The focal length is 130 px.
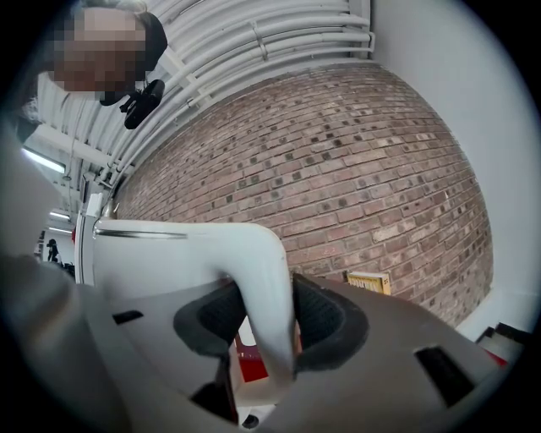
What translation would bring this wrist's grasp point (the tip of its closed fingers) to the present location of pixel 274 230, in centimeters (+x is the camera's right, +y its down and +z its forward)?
(2.4, 1.5, 44.6)

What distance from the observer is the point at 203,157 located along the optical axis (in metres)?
0.79

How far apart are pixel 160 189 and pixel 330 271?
1.38 meters

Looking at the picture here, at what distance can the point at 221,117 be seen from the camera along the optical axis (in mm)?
846

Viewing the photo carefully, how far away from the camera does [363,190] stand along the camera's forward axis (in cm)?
46.9

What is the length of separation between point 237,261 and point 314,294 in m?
0.05

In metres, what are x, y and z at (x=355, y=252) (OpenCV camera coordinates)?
(0.337, 0.149, 0.439)

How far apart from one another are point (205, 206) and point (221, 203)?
0.12 meters

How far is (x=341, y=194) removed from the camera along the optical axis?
0.50 meters

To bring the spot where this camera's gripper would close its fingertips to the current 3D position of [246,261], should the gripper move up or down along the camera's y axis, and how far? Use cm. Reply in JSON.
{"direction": "up", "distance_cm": 2.4}

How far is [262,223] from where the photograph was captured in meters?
0.57

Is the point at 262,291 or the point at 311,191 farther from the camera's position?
the point at 311,191

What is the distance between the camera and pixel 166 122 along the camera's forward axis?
91.7cm

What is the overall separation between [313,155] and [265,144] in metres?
0.28

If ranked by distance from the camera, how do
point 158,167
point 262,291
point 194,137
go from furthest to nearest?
point 158,167 > point 194,137 > point 262,291

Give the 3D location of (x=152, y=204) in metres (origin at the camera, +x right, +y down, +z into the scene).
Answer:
(-1.075, -0.097, 0.918)

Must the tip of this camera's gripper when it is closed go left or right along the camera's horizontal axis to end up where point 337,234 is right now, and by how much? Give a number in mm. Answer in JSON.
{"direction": "right", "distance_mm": 277}

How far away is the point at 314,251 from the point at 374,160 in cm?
51.2

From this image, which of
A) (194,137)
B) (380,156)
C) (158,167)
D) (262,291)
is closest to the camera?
(262,291)

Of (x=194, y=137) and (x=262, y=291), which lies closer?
(x=262, y=291)

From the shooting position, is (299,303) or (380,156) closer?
(299,303)

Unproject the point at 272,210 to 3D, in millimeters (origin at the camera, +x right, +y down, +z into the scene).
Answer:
(10, -21, 572)

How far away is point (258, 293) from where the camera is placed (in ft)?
0.25

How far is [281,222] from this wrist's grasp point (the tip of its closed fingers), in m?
0.45

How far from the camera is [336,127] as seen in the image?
55.6cm

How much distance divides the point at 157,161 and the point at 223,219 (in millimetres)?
1241

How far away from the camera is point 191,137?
91.8 centimetres
